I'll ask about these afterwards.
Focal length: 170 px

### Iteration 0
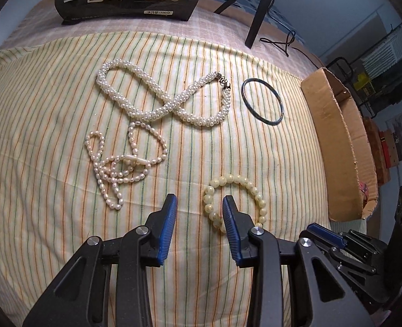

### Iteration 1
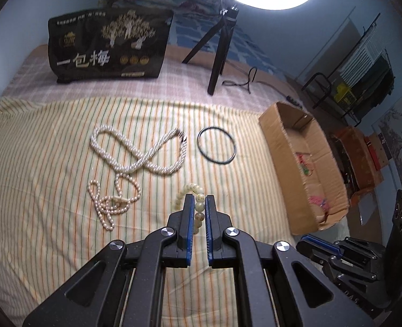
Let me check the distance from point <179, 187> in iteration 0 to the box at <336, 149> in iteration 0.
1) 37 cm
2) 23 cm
2)
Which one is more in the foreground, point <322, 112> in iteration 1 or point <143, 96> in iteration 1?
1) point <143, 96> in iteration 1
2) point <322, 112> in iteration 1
1)
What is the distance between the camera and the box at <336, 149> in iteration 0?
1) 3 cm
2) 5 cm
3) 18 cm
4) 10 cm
3)
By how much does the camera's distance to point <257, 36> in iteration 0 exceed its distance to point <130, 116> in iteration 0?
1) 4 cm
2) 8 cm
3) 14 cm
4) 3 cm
3)
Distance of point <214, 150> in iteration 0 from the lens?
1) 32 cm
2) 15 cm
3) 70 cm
2)
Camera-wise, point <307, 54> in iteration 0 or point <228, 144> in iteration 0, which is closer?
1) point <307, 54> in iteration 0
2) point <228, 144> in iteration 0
2)
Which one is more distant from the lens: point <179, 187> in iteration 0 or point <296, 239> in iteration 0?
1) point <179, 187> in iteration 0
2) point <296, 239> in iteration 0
2)
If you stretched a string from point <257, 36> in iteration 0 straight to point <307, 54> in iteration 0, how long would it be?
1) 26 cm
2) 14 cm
1)
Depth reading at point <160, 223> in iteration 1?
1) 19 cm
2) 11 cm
1)
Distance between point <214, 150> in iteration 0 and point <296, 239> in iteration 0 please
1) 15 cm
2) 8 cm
1)
